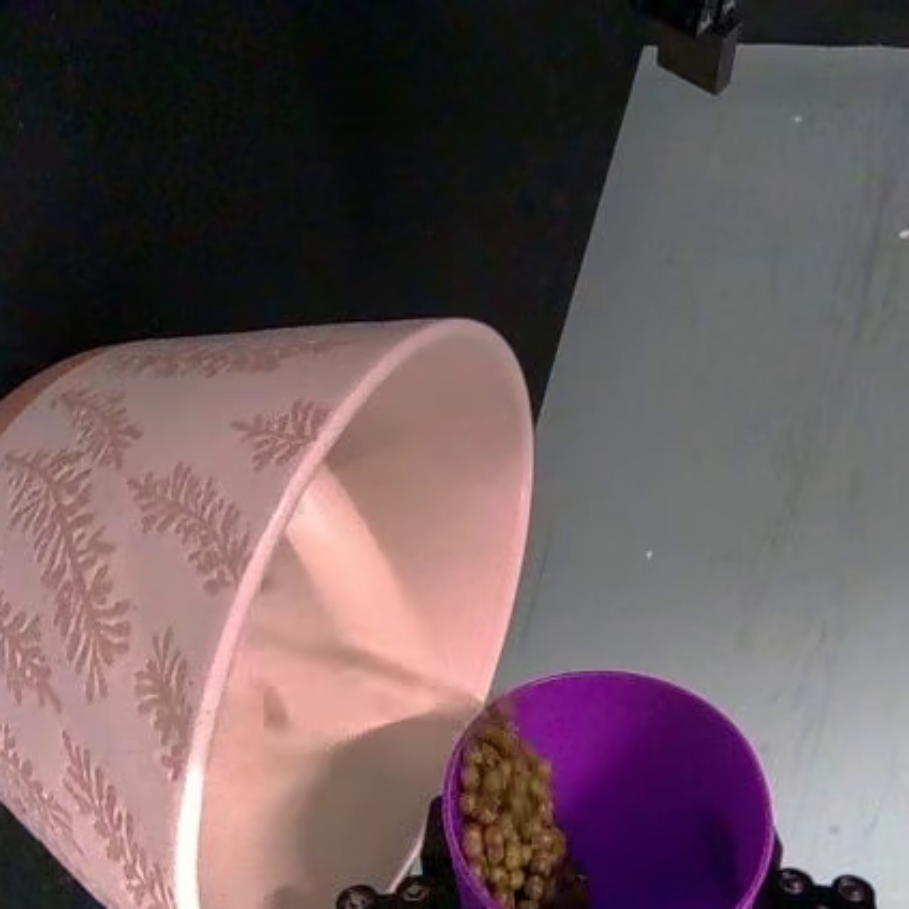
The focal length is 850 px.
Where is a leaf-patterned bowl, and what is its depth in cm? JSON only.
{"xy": [133, 622], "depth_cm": 11.5}
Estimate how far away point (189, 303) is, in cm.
19.4
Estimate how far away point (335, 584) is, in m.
0.23
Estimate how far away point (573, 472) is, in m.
0.76
